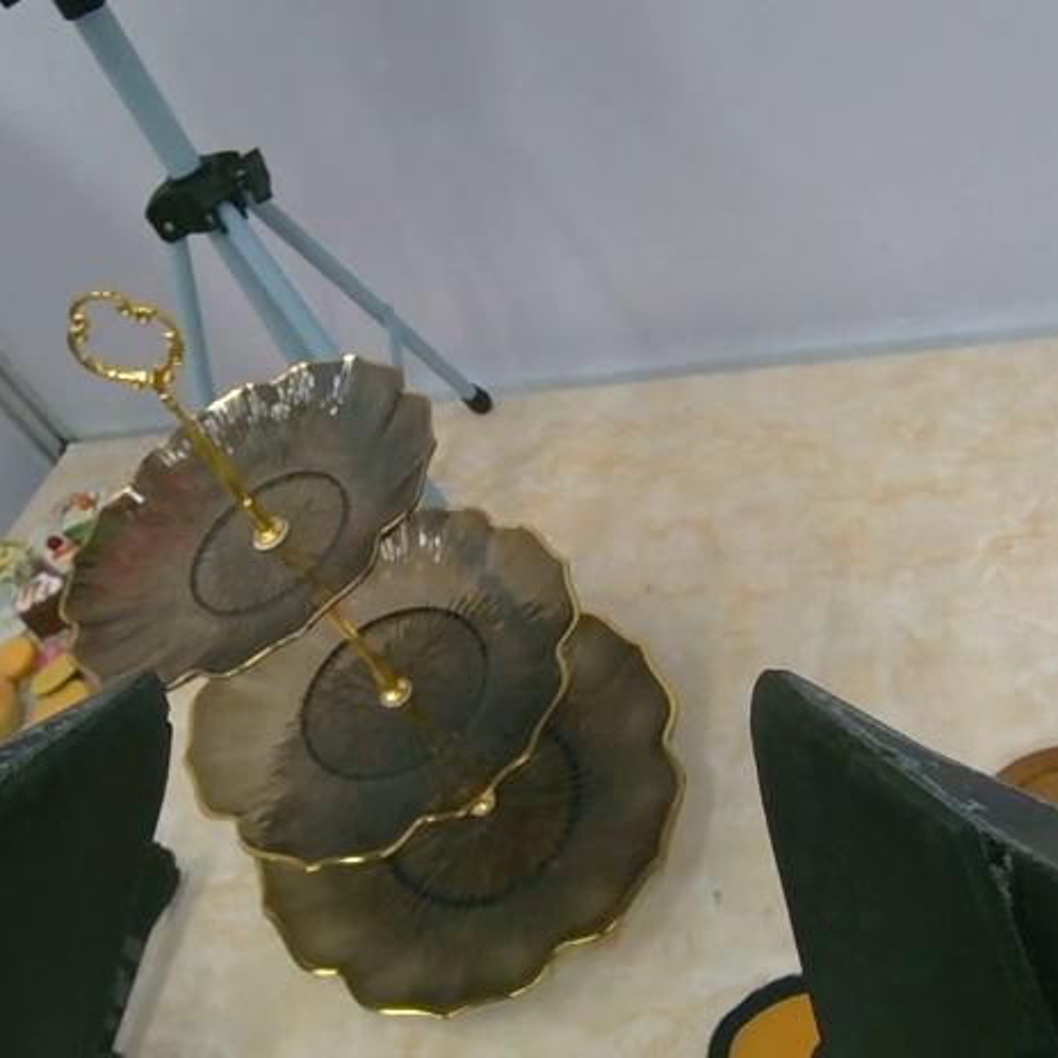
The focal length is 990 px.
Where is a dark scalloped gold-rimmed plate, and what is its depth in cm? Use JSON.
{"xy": [441, 922], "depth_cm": 51.2}
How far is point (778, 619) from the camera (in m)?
0.58
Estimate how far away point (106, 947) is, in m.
0.12
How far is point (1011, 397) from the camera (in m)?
0.62
